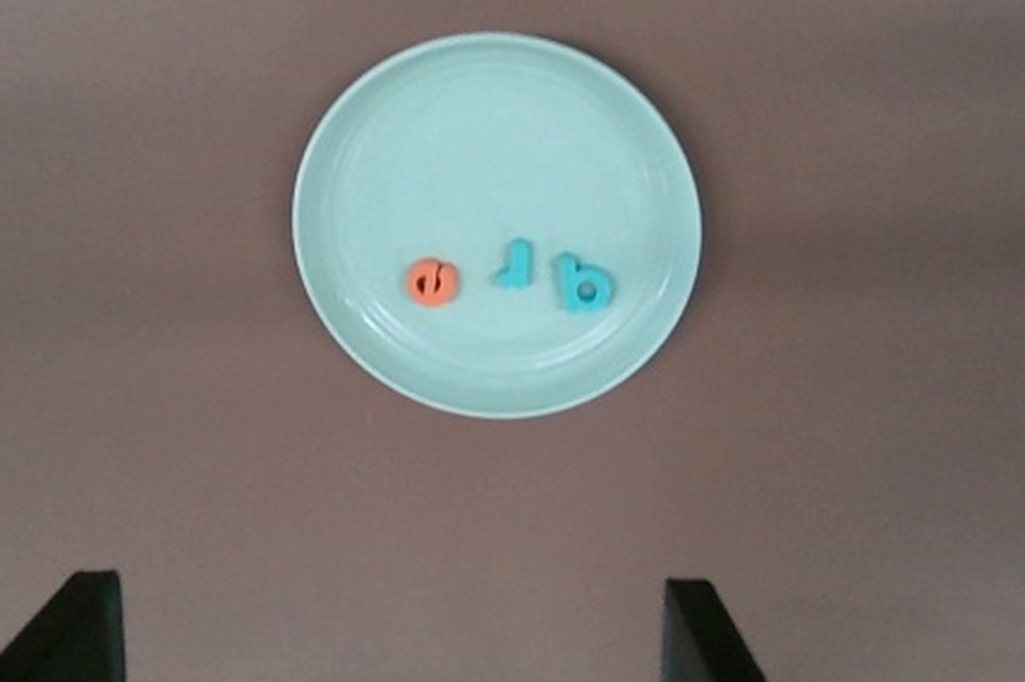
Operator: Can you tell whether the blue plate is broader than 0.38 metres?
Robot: Nope.
